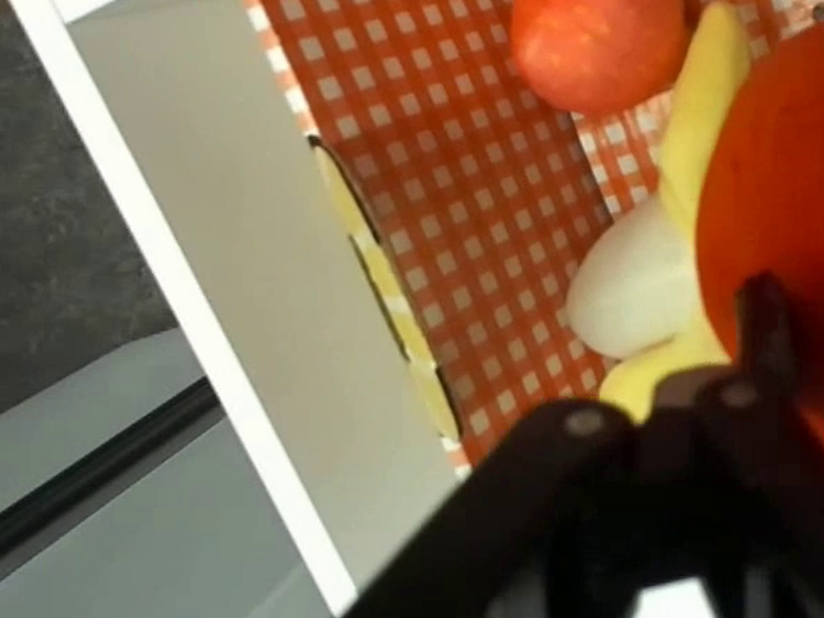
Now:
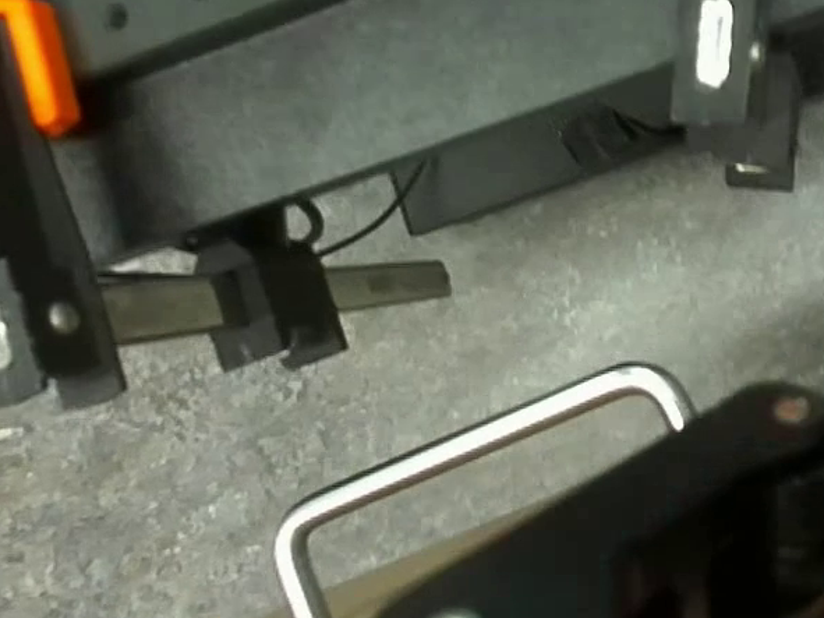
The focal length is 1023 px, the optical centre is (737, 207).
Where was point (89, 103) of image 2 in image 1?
out of view
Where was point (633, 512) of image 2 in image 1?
on the gripper
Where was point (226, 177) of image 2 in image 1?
out of view
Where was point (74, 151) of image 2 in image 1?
out of view
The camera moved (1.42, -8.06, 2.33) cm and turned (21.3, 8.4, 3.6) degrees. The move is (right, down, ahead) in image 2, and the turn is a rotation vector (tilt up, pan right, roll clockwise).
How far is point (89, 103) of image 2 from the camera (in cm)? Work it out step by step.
Same point in image 1: out of view, so can't triangulate
Estimated depth: about 28.6 cm
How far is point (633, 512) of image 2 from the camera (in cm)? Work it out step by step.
Same point in image 1: it moves with the camera, so can't triangulate
Estimated depth: about 10.2 cm
